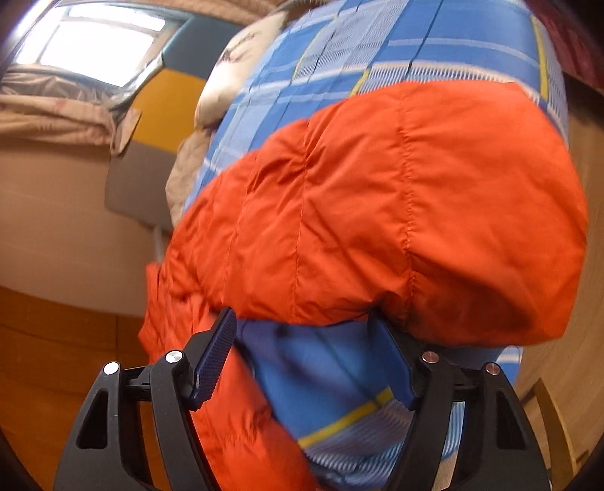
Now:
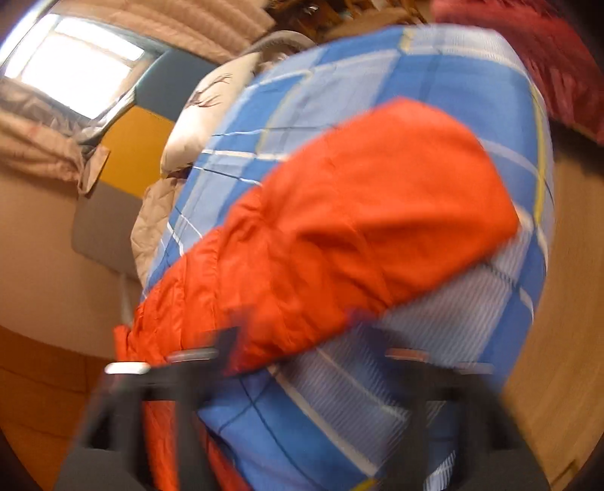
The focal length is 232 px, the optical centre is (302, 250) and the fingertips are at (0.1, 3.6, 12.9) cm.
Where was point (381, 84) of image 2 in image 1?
[396, 15]
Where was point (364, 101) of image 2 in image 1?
[382, 28]
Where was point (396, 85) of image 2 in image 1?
[409, 15]
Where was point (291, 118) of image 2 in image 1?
[323, 48]
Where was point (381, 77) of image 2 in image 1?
[396, 10]
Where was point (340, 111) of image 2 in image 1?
[362, 38]
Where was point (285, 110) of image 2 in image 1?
[316, 44]
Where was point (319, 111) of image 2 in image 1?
[346, 40]
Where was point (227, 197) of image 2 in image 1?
[264, 119]
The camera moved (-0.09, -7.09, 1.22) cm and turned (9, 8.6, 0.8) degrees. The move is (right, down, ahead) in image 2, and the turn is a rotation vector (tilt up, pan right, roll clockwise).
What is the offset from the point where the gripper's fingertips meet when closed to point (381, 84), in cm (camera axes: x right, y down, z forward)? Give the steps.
Match in image 1: (396, 15)
Lens distortion: too large to triangulate
Depth by eye ≈ 17.5 cm
Right of the camera ≈ 7.8 cm
Down from the camera ≈ -16.4 cm
From the fingertips = (right, down, depth) − fingertips = (7.8, -16.4, 17.5) − (0.1, 3.6, 12.9) = (7.7, -20.0, 4.6) cm
Between the fingers? no
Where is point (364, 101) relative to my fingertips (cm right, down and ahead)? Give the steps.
Match in image 1: (382, 28)
Lens distortion: too large to triangulate
Depth by eye ≈ 18.2 cm
Right of the camera ≈ 5.9 cm
Down from the camera ≈ -14.2 cm
From the fingertips = (right, down, depth) − fingertips = (5.9, -14.2, 18.2) − (0.1, 3.6, 12.9) = (5.8, -17.8, 5.3) cm
Between the fingers? no
